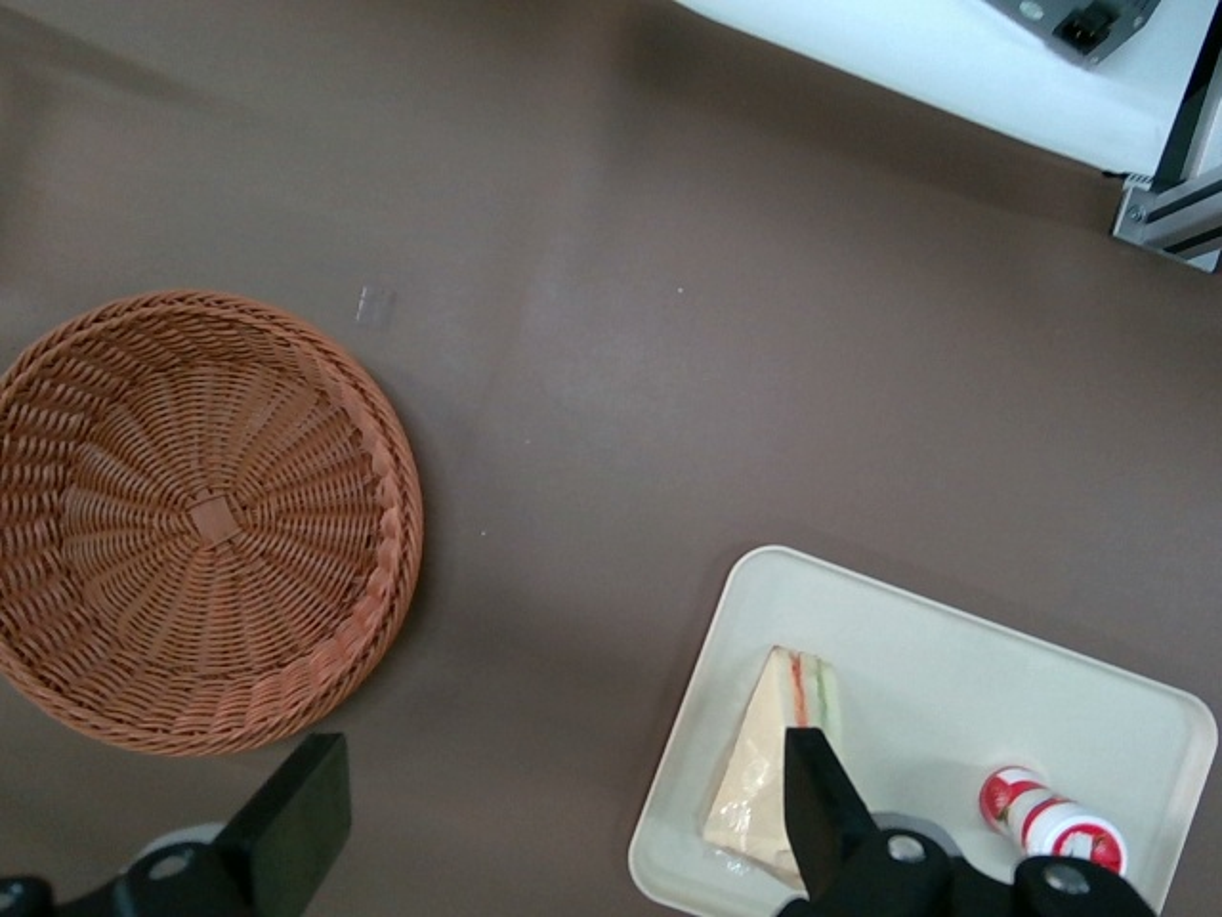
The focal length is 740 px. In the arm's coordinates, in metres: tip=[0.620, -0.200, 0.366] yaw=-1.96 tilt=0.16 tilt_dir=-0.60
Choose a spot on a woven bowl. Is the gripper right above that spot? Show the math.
Woven bowl: at (210, 486)
Where the gripper would land: (580, 535)
Error right in the image ≈ -0.255 m
Error up in the image ≈ 0.038 m
Image right, in the arm's axes = (cos(yaw), sin(yaw)) = (cos(-1.96), sin(-1.96)) = (-0.379, -0.925)
Image up, in the arm's axes = (-sin(yaw), cos(yaw)) = (0.925, -0.379)
Move = error right × image right + error up × image up = -0.255 × (-0.379, -0.925) + 0.038 × (0.925, -0.379) = (0.132, 0.221) m
Target = tip + move = (0.620, -0.200) + (0.132, 0.221) = (0.752, 0.021) m
Length of the move = √(0.132² + 0.221²) = 0.257 m
Lined up (within 0.02 m)? 0.257 ≥ 0.02, so no
